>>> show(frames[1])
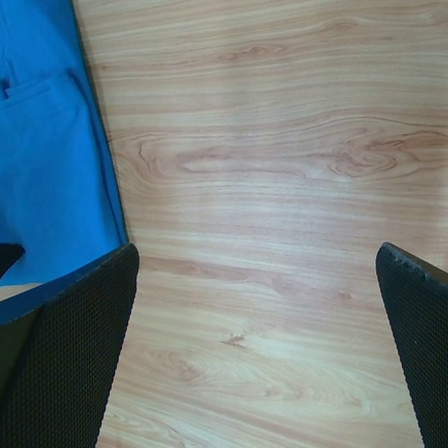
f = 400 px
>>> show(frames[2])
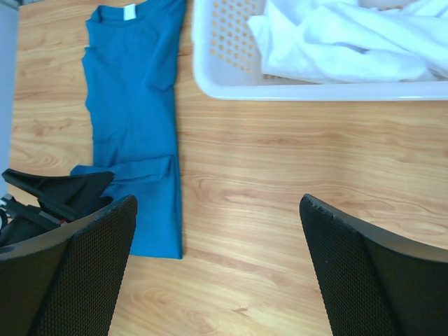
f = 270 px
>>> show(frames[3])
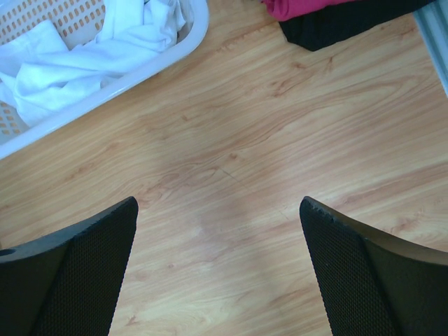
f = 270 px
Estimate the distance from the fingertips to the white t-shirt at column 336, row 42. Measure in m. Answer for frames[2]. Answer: 0.213 meters
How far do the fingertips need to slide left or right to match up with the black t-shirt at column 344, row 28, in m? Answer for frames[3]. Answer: right by 0.141 meters
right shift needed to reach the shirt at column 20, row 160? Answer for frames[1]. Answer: no
